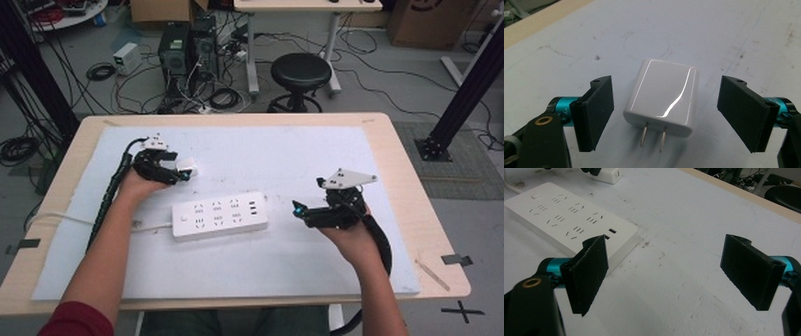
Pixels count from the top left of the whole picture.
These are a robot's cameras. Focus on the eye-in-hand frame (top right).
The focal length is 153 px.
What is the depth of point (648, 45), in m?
0.169
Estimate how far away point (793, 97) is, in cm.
13.2
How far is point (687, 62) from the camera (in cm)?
15.4
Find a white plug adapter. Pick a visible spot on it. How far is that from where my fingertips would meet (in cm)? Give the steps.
Where the fingertips would meet: pixel (665, 94), depth ~ 11.4 cm
White plug adapter: pixel (664, 95), depth ~ 10.3 cm
Forward = object depth - fingertip depth = 10.3 - 11.4 = -1.1 cm
Right of the fingertips ~ -0.2 cm
Down from the fingertips ~ 0.0 cm
Total distance = sqrt(forward**2 + right**2 + down**2) = sqrt((-1.1)**2 + (-0.2)**2 + 0.0**2) = 1.1 cm
